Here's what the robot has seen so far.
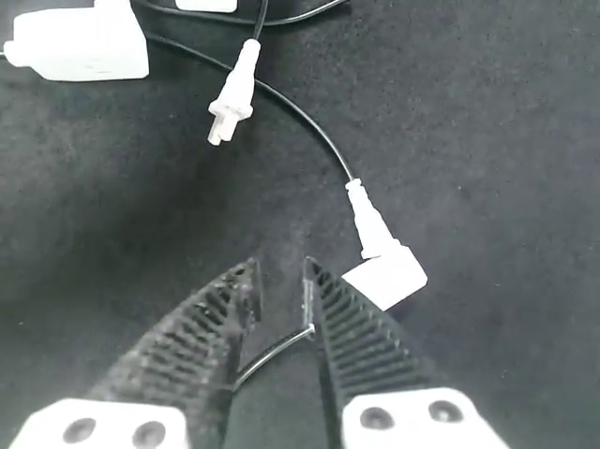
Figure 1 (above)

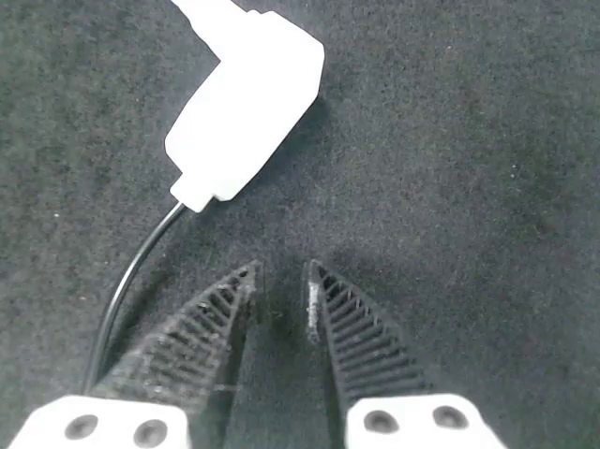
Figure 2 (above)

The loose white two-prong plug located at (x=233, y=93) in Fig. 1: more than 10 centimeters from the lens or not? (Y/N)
Y
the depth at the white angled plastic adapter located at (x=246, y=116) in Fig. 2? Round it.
approx. 11 centimeters
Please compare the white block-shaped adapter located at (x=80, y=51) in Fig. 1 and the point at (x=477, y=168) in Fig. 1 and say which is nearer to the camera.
the white block-shaped adapter located at (x=80, y=51) in Fig. 1
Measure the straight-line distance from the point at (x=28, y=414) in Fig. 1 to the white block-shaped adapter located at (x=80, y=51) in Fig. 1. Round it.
approx. 16 centimeters
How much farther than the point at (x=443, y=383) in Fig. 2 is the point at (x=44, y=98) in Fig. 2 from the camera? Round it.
approx. 5 centimeters
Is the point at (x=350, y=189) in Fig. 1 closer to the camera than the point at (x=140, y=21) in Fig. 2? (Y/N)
N
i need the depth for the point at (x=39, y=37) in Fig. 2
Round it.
approx. 13 centimeters
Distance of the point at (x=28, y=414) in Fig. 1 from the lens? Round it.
approx. 19 centimeters
